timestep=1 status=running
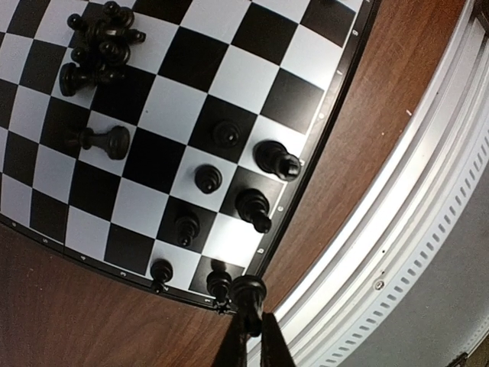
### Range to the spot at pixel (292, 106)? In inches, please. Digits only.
5.7

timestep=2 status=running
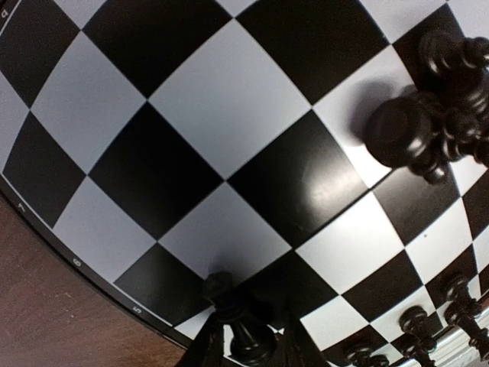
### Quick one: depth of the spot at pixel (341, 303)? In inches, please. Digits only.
3.7

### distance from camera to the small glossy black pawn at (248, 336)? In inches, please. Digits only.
2.9

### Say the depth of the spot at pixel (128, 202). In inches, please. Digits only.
2.9

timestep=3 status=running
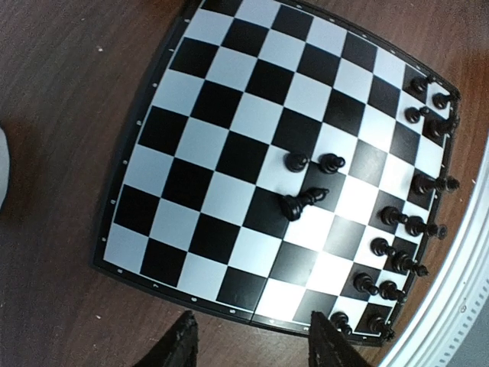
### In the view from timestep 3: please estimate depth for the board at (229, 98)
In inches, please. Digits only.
7.2

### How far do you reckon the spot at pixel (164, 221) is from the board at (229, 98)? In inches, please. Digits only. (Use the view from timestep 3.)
4.1

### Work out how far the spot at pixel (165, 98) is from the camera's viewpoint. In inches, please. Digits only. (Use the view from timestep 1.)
5.2

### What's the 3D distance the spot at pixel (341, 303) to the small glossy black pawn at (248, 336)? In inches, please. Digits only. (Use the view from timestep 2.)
1.7

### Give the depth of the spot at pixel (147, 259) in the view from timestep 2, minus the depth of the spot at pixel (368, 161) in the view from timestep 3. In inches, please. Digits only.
-4.3

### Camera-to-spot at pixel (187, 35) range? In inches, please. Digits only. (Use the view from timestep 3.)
7.0

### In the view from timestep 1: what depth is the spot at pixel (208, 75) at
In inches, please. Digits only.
5.2

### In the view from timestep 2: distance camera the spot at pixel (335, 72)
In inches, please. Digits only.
2.4

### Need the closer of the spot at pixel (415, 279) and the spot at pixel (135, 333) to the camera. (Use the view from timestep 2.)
spot at pixel (415, 279)

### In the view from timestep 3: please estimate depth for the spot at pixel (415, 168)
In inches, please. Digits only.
7.7

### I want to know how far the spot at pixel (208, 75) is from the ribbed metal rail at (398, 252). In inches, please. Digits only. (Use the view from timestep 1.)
8.5

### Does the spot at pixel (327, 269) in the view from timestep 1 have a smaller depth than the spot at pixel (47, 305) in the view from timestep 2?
no

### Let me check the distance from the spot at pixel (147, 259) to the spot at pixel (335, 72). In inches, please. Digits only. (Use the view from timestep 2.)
3.3

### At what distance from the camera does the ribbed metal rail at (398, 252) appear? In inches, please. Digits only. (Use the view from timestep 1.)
8.2

